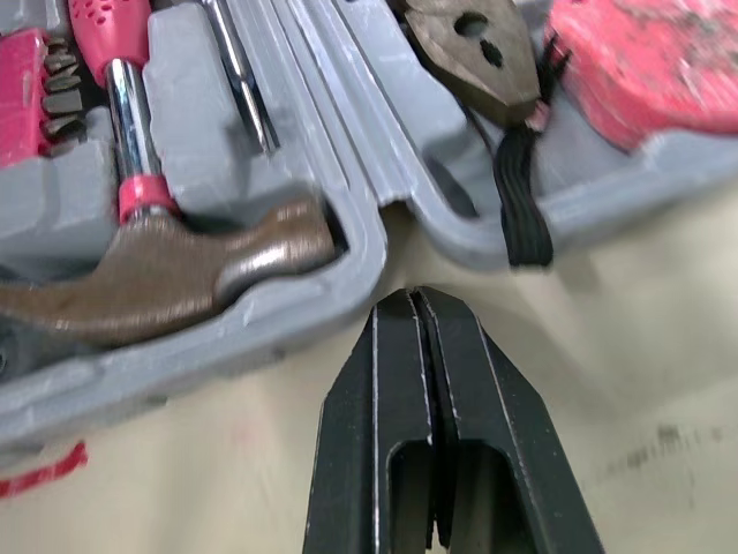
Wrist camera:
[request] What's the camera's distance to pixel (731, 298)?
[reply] 9.2 centimetres.
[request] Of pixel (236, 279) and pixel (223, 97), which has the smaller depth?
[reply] Pixel (236, 279).
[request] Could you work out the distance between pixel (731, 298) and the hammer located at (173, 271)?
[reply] 11.4 centimetres.
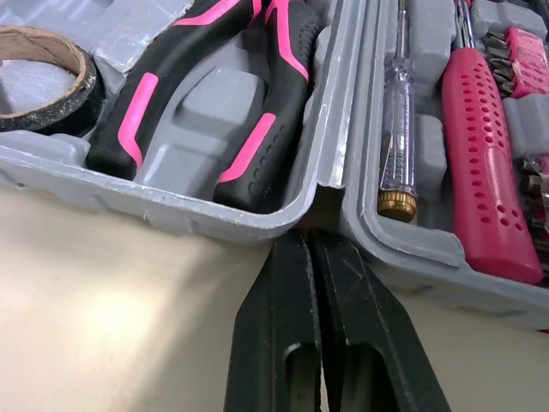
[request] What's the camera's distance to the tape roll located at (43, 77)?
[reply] 9.7 centimetres.
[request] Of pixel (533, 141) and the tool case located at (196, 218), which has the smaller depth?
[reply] The tool case located at (196, 218).
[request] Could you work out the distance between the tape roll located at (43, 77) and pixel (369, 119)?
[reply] 9.7 centimetres.
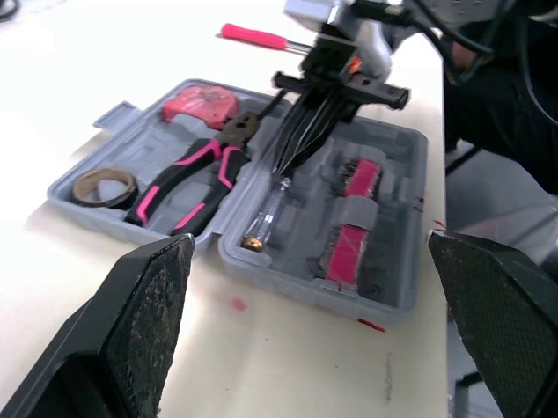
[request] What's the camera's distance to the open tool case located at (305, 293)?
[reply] 19.2 centimetres.
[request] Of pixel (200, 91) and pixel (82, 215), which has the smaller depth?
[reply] Pixel (82, 215).
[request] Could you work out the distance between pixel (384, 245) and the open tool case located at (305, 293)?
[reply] 7.1 centimetres.
